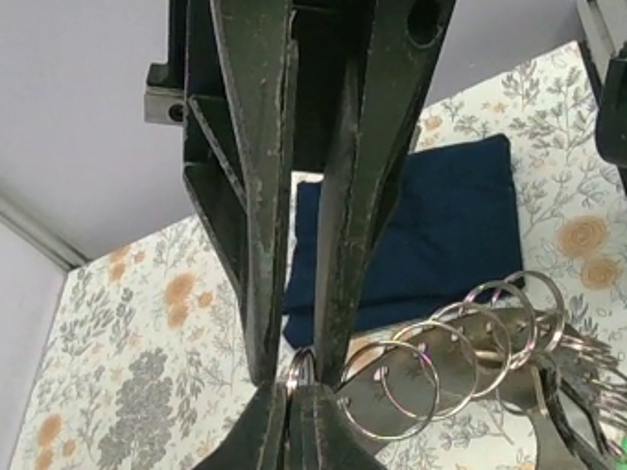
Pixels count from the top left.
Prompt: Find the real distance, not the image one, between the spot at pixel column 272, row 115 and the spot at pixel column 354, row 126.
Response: Measured in 3D, the distance from the spot at pixel column 272, row 115 to the spot at pixel column 354, row 126 is 0.018 m.

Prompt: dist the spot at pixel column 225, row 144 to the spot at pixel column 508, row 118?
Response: The estimated distance from the spot at pixel column 508, row 118 to the spot at pixel column 225, row 144 is 0.558 m.

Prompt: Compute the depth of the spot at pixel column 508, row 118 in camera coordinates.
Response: The scene depth at the spot at pixel column 508, row 118 is 0.692 m.

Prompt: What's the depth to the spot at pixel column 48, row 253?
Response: The distance between the camera and the spot at pixel column 48, row 253 comes out to 1.006 m.

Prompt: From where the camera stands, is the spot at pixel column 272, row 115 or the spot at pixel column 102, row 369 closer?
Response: From the camera's viewpoint, the closer of the spot at pixel column 272, row 115 and the spot at pixel column 102, row 369 is the spot at pixel column 272, row 115.

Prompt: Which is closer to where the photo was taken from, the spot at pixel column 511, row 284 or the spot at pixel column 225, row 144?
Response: Of the spot at pixel column 511, row 284 and the spot at pixel column 225, row 144, the lower depth value goes to the spot at pixel column 225, row 144.

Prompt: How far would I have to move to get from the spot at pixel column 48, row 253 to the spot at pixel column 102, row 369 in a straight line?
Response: The distance from the spot at pixel column 48, row 253 to the spot at pixel column 102, row 369 is 0.265 m.

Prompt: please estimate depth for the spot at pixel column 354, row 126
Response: The spot at pixel column 354, row 126 has a depth from the camera of 0.153 m.

